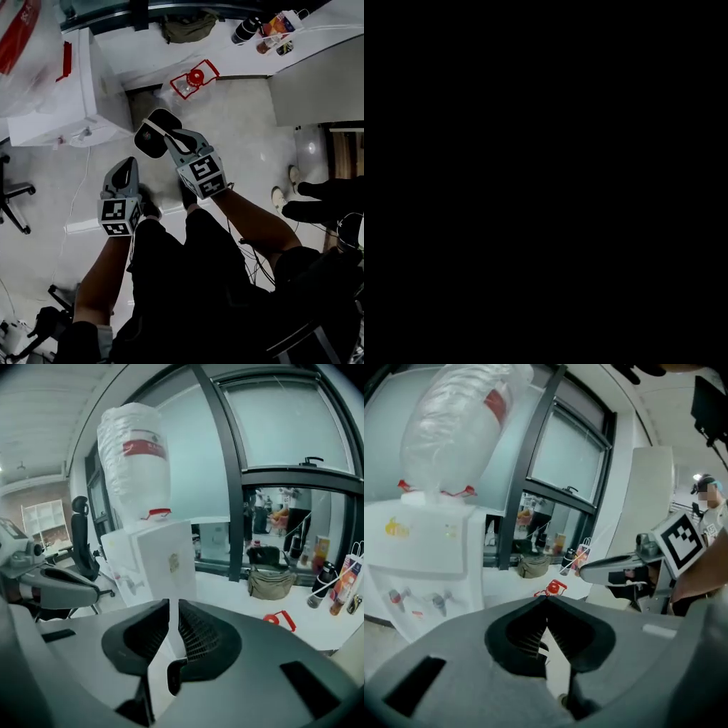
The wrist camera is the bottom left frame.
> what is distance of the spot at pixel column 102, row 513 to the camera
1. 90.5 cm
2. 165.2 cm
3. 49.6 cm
2. 165.2 cm
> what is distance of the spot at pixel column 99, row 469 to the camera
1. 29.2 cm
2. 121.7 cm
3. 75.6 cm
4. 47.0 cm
2. 121.7 cm
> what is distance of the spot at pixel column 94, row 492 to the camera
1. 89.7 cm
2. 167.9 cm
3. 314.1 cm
2. 167.9 cm
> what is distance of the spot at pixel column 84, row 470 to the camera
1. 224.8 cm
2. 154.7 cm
2. 154.7 cm
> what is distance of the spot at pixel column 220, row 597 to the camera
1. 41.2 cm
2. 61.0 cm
2. 61.0 cm
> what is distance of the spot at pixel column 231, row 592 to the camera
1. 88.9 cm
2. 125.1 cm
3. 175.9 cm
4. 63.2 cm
4. 63.2 cm
